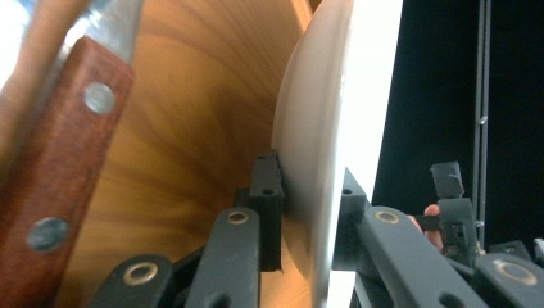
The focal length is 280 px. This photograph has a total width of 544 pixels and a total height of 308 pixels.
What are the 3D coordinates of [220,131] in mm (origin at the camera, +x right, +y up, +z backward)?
(-22, 10, -118)

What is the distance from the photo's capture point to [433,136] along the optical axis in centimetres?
116.7

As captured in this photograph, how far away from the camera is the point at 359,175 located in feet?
0.666

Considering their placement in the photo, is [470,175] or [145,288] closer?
[145,288]

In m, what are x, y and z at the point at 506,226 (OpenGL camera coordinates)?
(0.904, -0.278, -1.066)

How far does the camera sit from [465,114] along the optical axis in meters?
1.137

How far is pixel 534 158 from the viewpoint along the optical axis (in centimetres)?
105.1

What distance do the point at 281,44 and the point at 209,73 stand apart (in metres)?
0.076

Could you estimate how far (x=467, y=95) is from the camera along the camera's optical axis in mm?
1143

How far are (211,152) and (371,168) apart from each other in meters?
0.142

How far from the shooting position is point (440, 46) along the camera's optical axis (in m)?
1.203

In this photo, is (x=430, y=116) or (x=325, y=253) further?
(x=430, y=116)

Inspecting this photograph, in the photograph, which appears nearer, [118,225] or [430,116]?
[118,225]

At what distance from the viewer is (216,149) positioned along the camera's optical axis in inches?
4.60

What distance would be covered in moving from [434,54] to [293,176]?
1.395m

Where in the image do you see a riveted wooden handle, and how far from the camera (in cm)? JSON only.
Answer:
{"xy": [57, 168], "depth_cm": 5.3}

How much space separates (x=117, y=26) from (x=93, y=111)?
2.1cm

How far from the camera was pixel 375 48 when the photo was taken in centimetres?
18.4
